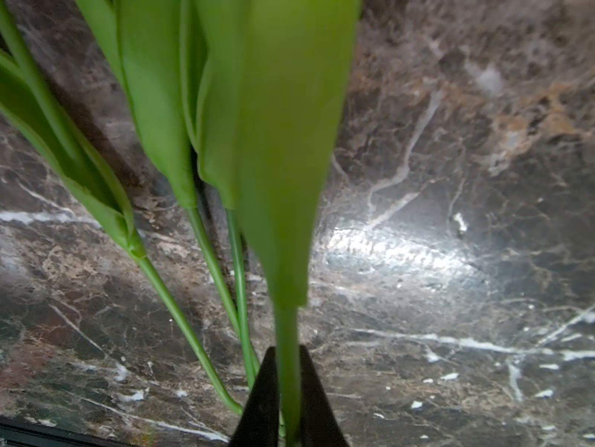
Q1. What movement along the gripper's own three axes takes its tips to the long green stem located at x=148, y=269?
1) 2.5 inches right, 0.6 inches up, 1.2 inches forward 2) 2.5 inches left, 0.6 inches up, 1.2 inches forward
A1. 2

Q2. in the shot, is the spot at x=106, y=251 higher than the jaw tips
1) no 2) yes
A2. 2

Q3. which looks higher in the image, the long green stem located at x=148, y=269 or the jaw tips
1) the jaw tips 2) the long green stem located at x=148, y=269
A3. 2

